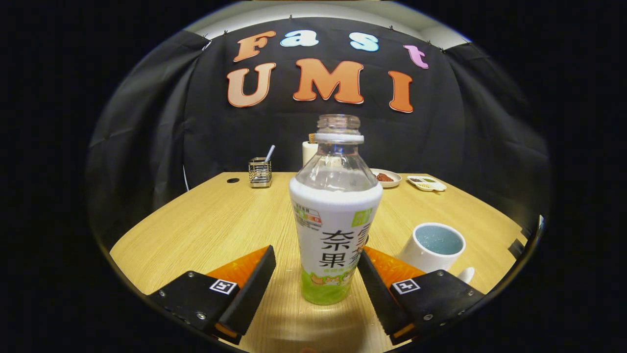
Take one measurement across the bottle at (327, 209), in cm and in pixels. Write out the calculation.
True size ≈ 5.0 cm
Endpoints: (294, 213), (379, 203)
Apparent size = √((379 - 294)² + (213 - 203)²) = 86 px
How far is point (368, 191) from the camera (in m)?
0.09
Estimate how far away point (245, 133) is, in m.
0.70
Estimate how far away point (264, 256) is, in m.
0.12
